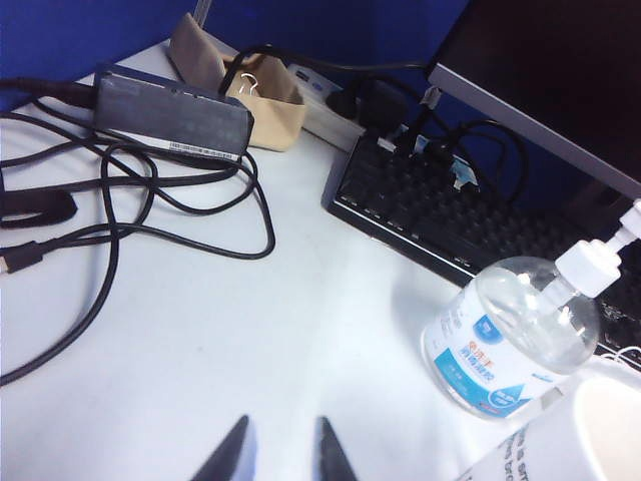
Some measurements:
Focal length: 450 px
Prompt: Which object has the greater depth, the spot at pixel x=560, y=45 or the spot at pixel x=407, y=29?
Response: spot at pixel x=407, y=29

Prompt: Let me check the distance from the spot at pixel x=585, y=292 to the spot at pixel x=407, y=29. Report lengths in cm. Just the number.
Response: 38.7

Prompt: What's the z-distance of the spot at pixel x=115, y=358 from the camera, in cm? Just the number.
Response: 22.0

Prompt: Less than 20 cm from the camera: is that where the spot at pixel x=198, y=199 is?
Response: No

